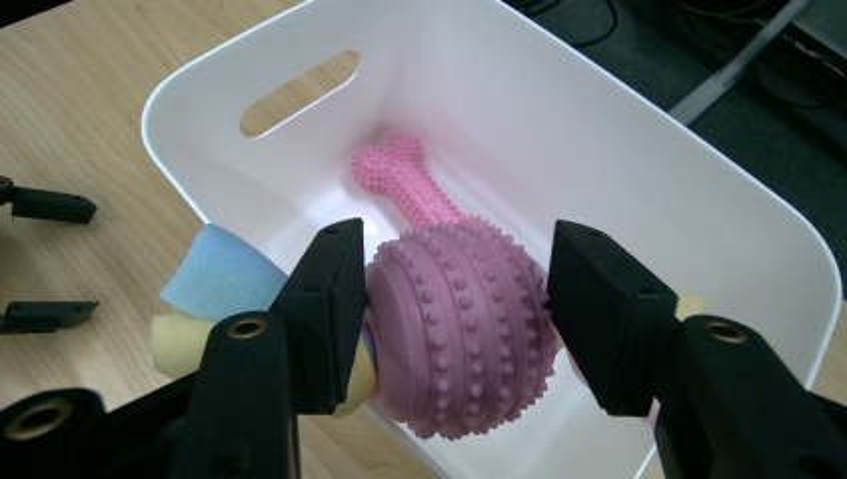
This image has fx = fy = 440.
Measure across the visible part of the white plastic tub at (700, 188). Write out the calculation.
Actual span ~ 27.4 cm
Edge pixels: (161, 85), (809, 226)
Span in the image = sqrt((809 - 161)**2 + (226 - 85)**2) = 663 px
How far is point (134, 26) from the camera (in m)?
0.382
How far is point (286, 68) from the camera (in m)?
0.222
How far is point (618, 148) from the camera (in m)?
0.227
